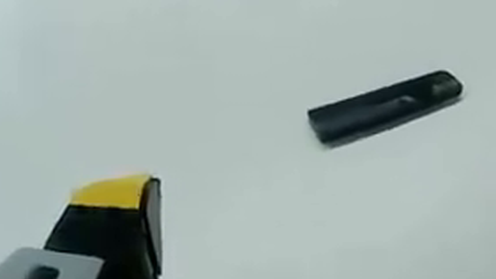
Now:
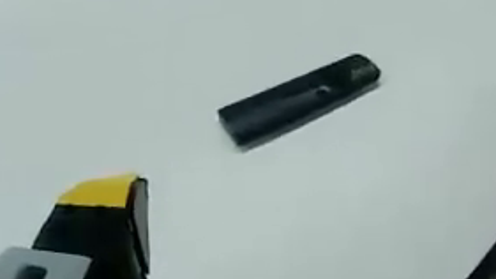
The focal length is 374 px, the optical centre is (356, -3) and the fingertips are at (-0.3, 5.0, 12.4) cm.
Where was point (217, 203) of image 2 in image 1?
[296, 196]
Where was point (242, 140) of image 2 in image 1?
[327, 140]
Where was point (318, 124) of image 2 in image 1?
[401, 130]
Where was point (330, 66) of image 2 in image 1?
[416, 79]
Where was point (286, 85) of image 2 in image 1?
[373, 93]
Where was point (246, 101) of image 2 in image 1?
[333, 105]
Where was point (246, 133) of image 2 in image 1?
[331, 133]
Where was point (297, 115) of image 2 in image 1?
[381, 121]
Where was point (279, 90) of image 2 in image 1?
[365, 98]
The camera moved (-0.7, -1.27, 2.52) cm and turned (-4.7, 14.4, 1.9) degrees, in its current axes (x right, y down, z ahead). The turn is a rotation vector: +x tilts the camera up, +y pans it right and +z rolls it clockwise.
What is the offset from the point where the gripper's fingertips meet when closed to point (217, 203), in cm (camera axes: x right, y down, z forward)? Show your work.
Match in image 1: (296, 196)
Lens distortion: too large to triangulate
Depth by eye ≈ 21.7 cm
Right of the camera ≈ -9.6 cm
Down from the camera ≈ 14.3 cm
From the fingertips = (right, down, depth) - fingertips = (-9.6, 14.3, 21.7) - (-0.3, 5.0, 12.4) = (-9.3, 9.3, 9.3) cm
Would the fingertips close on that exact spot? no
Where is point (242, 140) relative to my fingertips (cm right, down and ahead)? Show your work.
Match in image 1: (327, 140)
Lens distortion: too large to triangulate
Depth by eye ≈ 25.7 cm
Right of the camera ≈ -8.6 cm
Down from the camera ≈ 10.7 cm
From the fingertips = (right, down, depth) - fingertips = (-8.6, 10.7, 25.7) - (-0.3, 5.0, 12.4) = (-8.3, 5.7, 13.3) cm
Would the fingertips close on that exact spot? no
